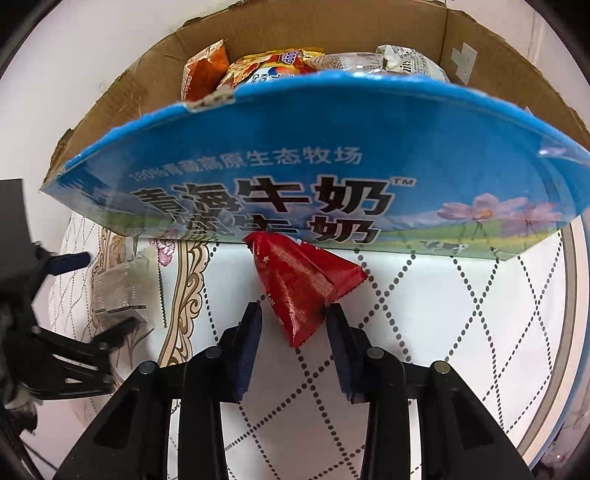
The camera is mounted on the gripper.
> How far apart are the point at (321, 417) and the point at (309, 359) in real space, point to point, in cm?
4.1 centimeters
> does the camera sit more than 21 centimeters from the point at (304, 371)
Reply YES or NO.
NO
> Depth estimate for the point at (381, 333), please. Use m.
0.117 meters
